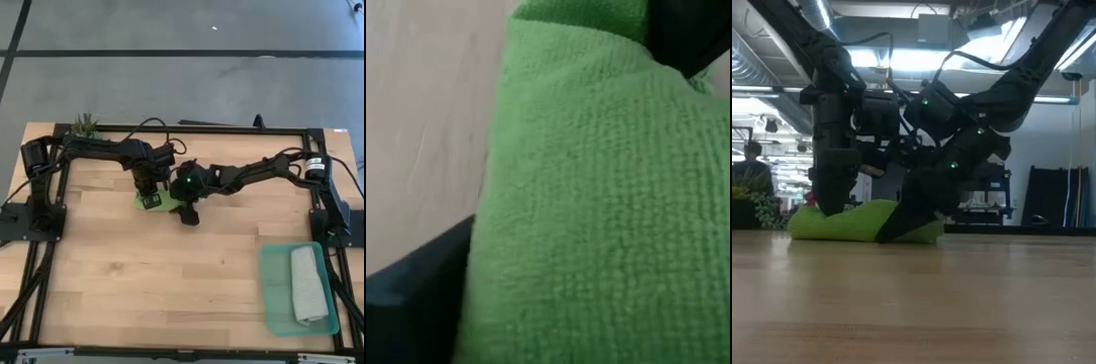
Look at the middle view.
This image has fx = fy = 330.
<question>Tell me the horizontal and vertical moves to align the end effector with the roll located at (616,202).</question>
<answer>The lateral and vertical move bringing the gripper in line with the roll located at (616,202) is 0.8 centimetres right and 2.5 centimetres up.</answer>
